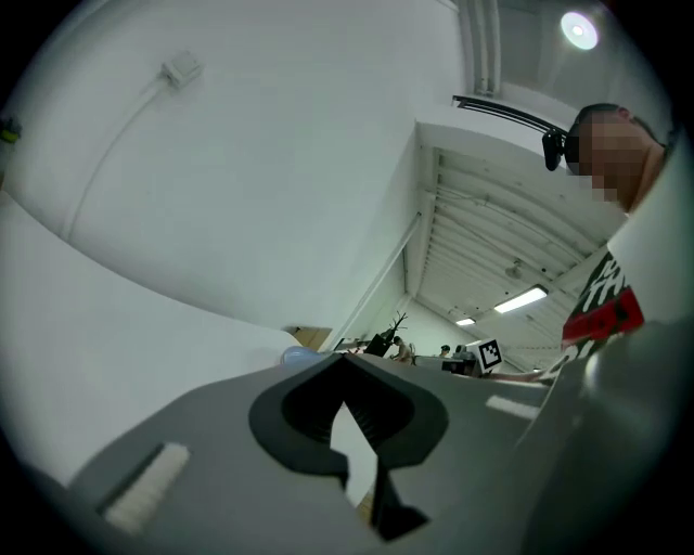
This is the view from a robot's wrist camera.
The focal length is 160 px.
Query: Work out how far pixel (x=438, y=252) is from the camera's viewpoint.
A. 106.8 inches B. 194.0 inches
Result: A. 106.8 inches
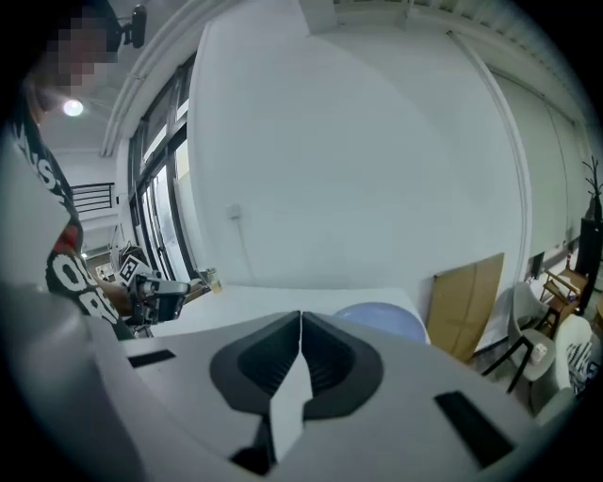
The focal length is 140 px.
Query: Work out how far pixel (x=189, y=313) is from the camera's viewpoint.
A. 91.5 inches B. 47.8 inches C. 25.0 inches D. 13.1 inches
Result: C. 25.0 inches
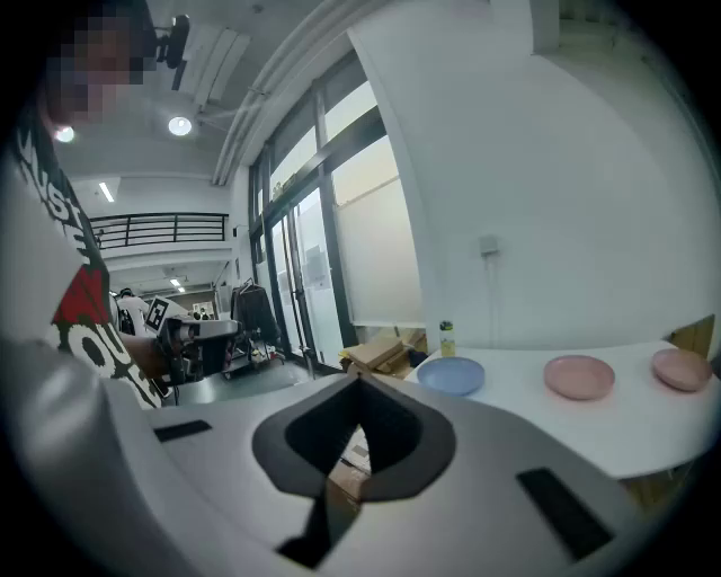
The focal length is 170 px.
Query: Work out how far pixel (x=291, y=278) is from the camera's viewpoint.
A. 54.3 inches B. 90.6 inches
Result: B. 90.6 inches
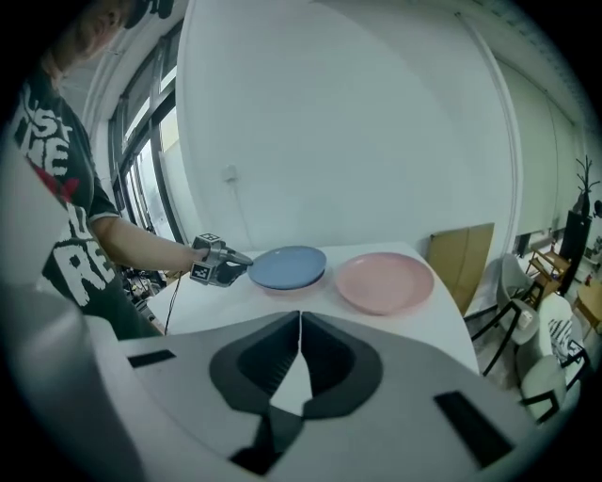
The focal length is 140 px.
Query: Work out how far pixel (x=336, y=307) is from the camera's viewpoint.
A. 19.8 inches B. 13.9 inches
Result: B. 13.9 inches
